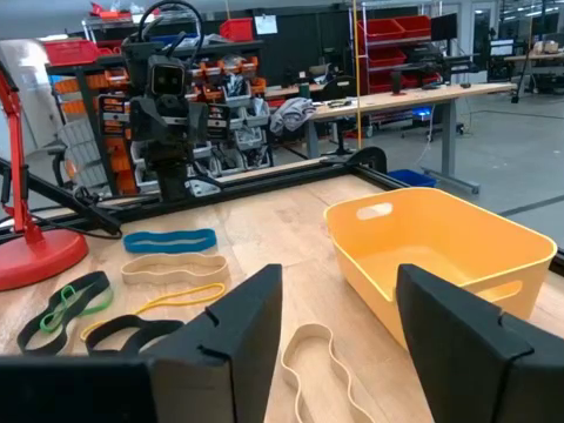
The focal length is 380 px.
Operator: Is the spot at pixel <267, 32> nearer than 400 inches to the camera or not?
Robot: Yep.
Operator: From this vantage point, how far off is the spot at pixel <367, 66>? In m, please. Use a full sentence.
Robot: Relative to the camera, the spot at pixel <367, 66> sits at a depth of 3.422 meters.
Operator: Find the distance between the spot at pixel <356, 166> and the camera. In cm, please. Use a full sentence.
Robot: From the viewpoint of this photo, the spot at pixel <356, 166> is 80.0 centimeters away.
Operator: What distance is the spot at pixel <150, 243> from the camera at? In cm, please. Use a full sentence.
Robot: Looking through the camera, the spot at pixel <150, 243> is about 57.3 centimeters away.
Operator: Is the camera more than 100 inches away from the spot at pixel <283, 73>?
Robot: Yep.
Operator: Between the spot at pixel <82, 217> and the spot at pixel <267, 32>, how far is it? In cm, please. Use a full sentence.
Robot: The distance of the spot at pixel <267, 32> from the spot at pixel <82, 217> is about 417.9 centimeters.
